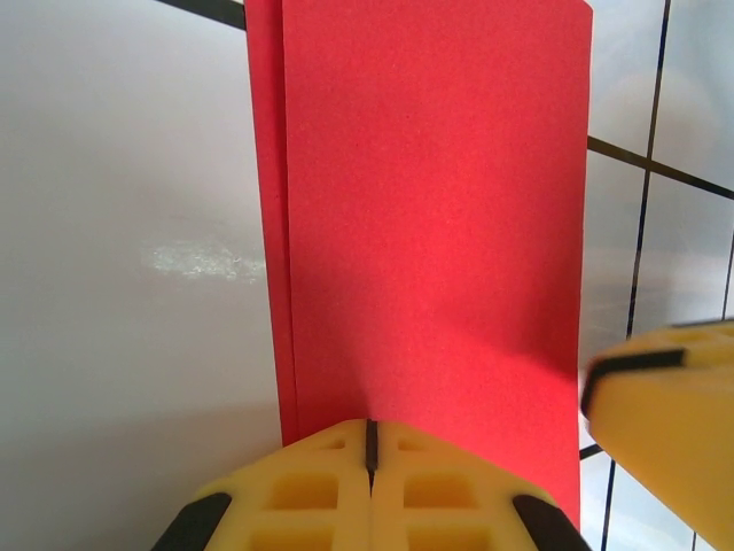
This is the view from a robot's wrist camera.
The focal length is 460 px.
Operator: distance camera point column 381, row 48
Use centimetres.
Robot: 8.8 cm
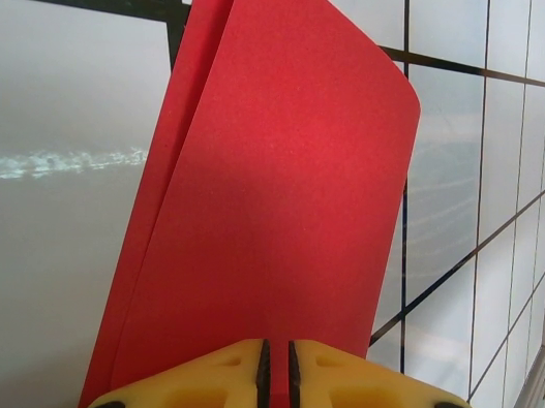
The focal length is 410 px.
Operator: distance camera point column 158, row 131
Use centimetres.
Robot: 7.5 cm
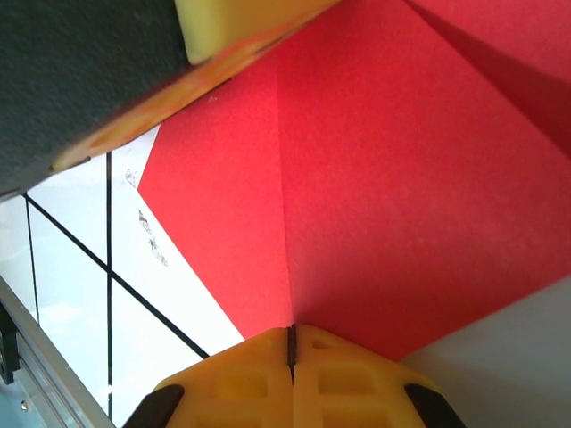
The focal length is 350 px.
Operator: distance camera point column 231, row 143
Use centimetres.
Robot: 9.7 cm
